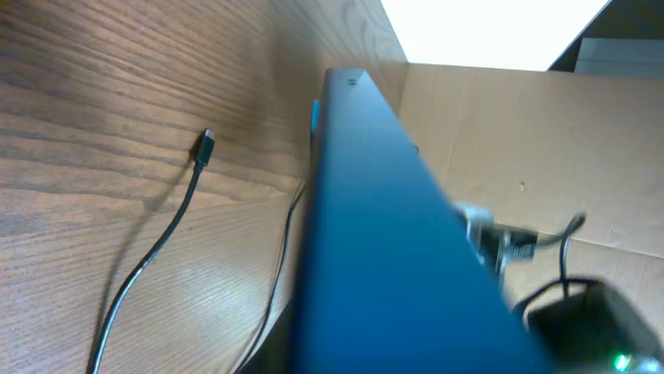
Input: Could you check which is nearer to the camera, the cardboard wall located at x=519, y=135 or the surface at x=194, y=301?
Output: the surface at x=194, y=301
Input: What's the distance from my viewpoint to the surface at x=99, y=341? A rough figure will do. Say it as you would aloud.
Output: twenty-one centimetres
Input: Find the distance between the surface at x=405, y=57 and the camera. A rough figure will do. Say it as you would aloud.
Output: ninety-two centimetres
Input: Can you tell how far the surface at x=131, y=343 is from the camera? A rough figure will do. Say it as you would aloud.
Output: twenty-four centimetres
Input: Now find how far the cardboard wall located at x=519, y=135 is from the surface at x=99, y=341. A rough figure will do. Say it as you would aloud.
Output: ninety-five centimetres
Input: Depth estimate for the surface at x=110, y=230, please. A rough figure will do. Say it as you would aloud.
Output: twenty-one centimetres
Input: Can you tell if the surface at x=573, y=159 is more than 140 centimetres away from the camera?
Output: no
